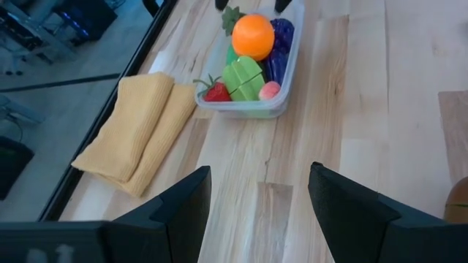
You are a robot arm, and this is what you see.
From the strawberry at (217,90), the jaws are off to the right as seen in the photo.
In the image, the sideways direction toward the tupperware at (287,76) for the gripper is right.
